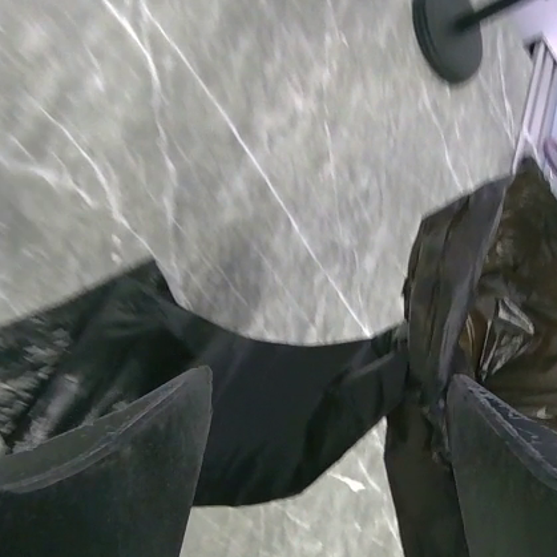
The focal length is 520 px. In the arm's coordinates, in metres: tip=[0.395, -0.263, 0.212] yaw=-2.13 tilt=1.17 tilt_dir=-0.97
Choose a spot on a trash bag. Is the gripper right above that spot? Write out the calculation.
Trash bag: pixel (48, 372)
Going straight down, the gripper lands at: (102, 382)
Offset right in the picture ~ -0.028 m
Offset up in the picture ~ 0.005 m
Picture right, in the arm's axes = (cos(yaw), sin(yaw)) = (cos(-2.13), sin(-2.13)) = (-0.531, -0.848)
Picture up, in the arm's axes = (-sin(yaw), cos(yaw)) = (0.848, -0.531)
Move = offset right * picture right + offset up * picture up = -0.028 * (-0.531, -0.848) + 0.005 * (0.848, -0.531) = (0.019, 0.021) m
Goal = tip + move = (0.395, -0.263) + (0.019, 0.021) = (0.414, -0.242) m
Length of the move = sqrt(0.019**2 + 0.021**2) = 0.028 m
Lined up (within 0.02 m)? 0.028 >= 0.02, so no
